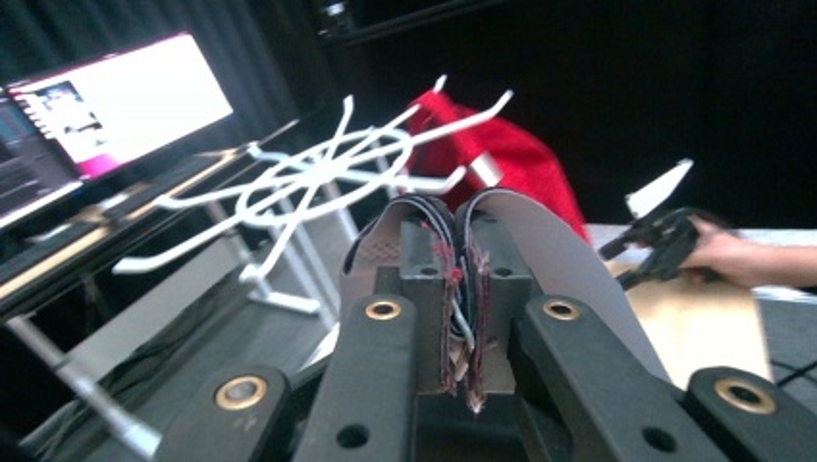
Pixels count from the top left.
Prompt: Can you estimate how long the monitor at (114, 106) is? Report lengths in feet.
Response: 2.0 ft.

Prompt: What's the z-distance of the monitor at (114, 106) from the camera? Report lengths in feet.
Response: 4.7 ft.

